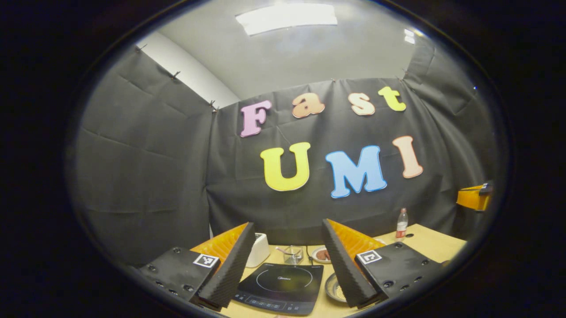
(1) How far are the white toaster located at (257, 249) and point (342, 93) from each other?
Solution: 1393 mm
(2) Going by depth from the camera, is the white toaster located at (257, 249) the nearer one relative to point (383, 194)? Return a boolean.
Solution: True
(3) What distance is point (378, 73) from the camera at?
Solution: 1672 mm
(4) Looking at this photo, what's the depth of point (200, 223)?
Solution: 802 mm
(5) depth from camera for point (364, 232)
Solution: 677 mm
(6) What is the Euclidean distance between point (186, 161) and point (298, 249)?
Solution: 999 mm
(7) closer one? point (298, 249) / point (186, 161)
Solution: Point (298, 249)
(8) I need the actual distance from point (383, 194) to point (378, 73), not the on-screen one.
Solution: 2617 mm
